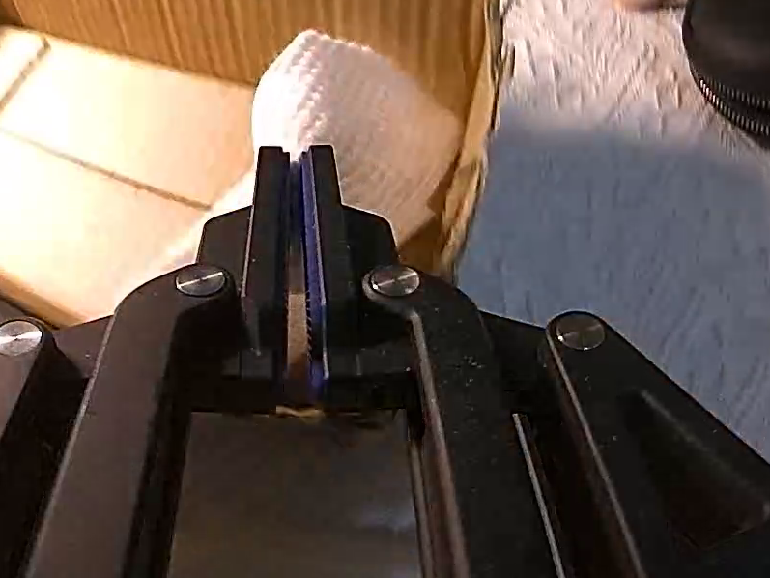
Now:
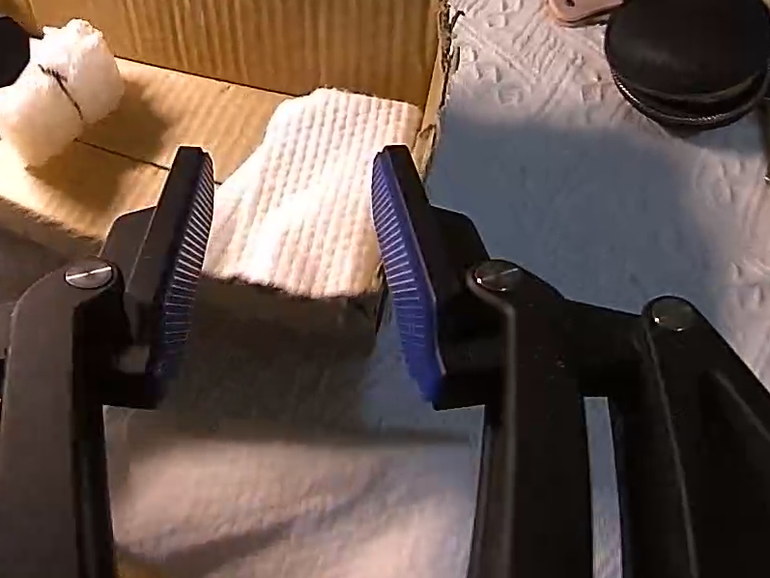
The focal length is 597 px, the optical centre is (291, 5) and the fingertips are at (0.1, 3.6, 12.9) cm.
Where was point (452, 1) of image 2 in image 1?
out of view
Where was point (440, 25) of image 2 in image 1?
[487, 12]
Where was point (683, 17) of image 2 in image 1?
out of view
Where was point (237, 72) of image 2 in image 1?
[239, 68]
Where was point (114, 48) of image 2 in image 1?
[99, 40]
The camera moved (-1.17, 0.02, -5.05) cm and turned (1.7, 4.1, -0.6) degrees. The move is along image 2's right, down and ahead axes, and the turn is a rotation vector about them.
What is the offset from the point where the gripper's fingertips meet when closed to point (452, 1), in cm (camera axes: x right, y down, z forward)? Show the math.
Match in image 1: out of view, so can't triangulate
Depth by eye ≈ 31.9 cm
Right of the camera ≈ 8.9 cm
Down from the camera ≈ -0.2 cm
From the fingertips = (right, down, depth) - fingertips = (8.9, -0.2, 31.9) - (0.1, 3.6, 12.9) = (8.8, -3.8, 19.0) cm
Between the fingers? no
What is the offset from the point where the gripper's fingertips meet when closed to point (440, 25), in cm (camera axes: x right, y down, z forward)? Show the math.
Match in image 1: (487, 12)
Lens distortion: small
With the camera's turn undone = (487, 12) rotated by (-1.7, -4.1, 0.6) degrees = (441, 31)
Parallax in y = 31 - 25 = 6 px, too small to triangulate
Depth by eye ≈ 20.5 cm
Right of the camera = (x - centre x) * depth / focal length = (440 - 291) * 20.5 / 597 = 5.1 cm
Down from the camera = (y - centre y) * depth / focal length = (25 - 5) * 20.5 / 597 = 0.7 cm
From the fingertips = (right, down, depth) - fingertips = (5.1, 0.7, 20.5) - (0.1, 3.6, 12.9) = (5.0, -2.9, 7.6) cm
Between the fingers? no
